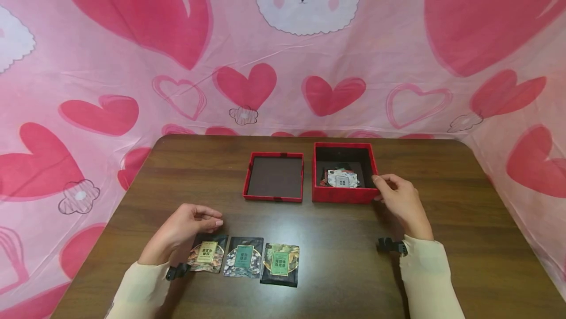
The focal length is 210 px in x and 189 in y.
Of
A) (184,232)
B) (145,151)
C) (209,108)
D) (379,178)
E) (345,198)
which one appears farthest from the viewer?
(145,151)

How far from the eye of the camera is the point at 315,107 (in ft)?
1.848

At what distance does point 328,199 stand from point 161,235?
1.200 feet

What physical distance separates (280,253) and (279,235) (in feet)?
0.147

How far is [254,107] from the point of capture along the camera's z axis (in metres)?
0.585

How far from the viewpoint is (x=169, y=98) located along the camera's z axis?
600mm

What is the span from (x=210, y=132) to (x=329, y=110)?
0.400 m

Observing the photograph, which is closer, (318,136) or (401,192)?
(401,192)

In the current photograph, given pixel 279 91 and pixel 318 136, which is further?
pixel 318 136

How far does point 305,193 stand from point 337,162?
14.4 centimetres

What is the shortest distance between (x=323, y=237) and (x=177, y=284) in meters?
0.336

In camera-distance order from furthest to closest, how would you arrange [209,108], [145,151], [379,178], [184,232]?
1. [145,151]
2. [209,108]
3. [379,178]
4. [184,232]

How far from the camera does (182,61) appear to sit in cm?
47.8

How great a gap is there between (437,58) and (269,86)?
367 mm

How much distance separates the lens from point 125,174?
614 millimetres

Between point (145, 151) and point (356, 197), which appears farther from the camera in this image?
point (145, 151)

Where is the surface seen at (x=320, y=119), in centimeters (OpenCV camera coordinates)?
(10.8, -12.7, 60.7)

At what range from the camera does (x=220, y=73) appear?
49.4cm

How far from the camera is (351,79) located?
1.589 ft

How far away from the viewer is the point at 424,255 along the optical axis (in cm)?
35.1

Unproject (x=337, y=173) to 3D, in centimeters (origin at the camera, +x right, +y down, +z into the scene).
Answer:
(14.8, 4.6, 56.4)

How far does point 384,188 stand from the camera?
433 mm

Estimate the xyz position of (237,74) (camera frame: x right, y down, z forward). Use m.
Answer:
(-0.111, -0.224, 0.494)
